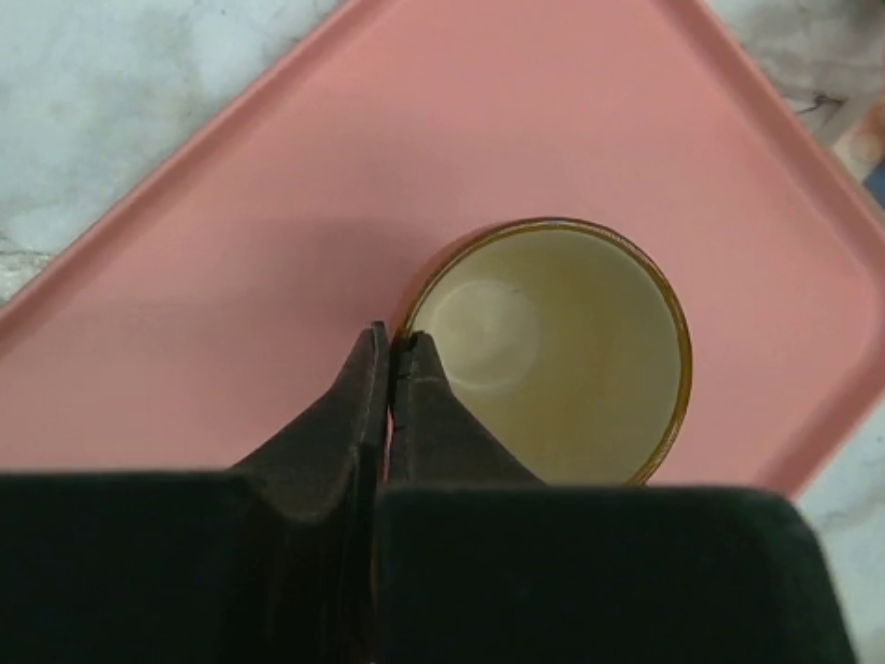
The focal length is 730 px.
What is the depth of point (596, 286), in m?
0.163
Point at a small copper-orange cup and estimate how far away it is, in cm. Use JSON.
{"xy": [557, 323], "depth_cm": 17.7}
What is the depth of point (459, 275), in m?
0.162
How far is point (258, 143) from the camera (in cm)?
21.9
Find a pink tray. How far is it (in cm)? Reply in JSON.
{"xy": [531, 67], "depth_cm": 23.6}
